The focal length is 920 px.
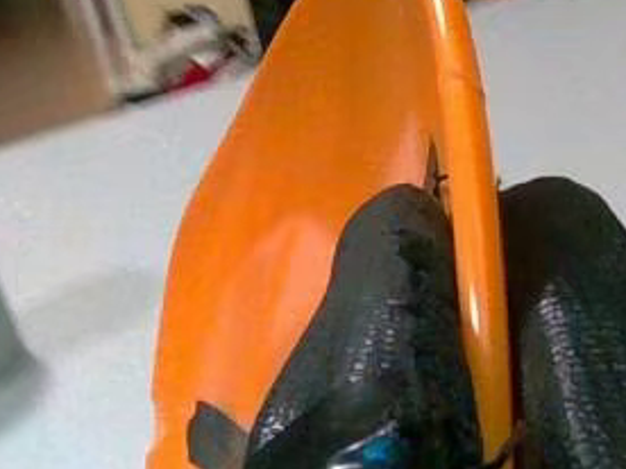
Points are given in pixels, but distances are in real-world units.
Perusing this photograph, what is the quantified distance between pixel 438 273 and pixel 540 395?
0.013 meters

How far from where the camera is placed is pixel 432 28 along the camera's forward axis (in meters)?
0.086

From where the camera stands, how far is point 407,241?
0.075 metres

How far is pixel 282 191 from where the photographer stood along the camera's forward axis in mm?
190

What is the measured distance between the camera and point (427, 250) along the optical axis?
74 millimetres

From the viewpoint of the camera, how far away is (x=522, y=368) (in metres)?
0.069

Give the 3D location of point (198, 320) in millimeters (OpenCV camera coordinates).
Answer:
(-27, 21, 232)

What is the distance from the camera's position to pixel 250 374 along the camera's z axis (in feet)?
0.690

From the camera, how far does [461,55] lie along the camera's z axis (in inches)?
3.22

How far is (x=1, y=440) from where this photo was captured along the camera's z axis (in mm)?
470

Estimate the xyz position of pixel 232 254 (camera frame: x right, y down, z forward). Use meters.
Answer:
(-0.018, 0.004, 0.215)

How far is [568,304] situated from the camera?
7.0 cm

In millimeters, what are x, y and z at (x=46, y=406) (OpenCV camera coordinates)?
(-132, 85, 486)
